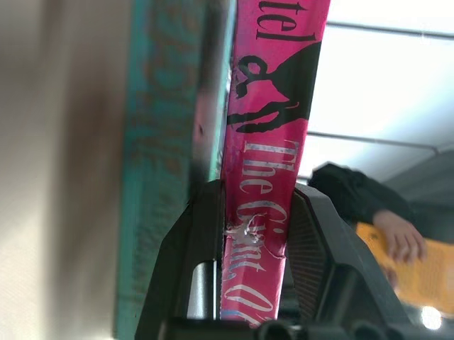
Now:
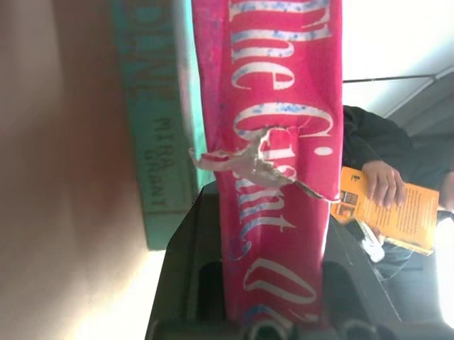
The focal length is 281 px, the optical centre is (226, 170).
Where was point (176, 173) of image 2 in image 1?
hidden
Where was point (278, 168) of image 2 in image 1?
moved
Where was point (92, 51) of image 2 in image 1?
[93, 115]
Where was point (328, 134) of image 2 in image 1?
moved
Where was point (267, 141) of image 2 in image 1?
moved
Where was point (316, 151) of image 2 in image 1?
moved
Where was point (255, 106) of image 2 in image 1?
moved
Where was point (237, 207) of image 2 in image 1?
moved
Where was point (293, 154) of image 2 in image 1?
moved
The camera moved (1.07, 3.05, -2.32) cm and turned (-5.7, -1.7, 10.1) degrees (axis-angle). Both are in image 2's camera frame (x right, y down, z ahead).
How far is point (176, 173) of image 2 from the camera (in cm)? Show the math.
Same point in image 1: hidden, so can't triangulate
Estimated depth ~ 15.9 cm
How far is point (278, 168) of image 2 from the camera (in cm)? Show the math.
Same point in image 1: it moved, so can't triangulate
Estimated depth ~ 5.6 cm
